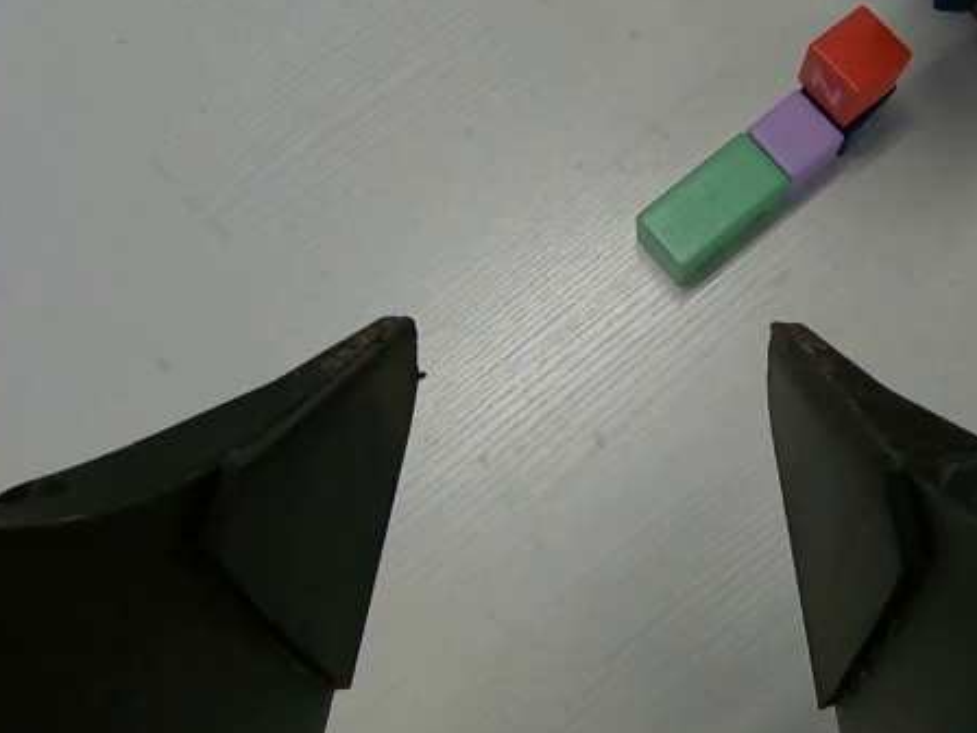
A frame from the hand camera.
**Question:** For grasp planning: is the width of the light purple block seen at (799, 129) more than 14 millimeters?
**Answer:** Yes.

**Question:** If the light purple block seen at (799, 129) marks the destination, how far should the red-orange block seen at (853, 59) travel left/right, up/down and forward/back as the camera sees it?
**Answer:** 16 millimeters to the left, 24 millimeters down, 25 millimeters forward.

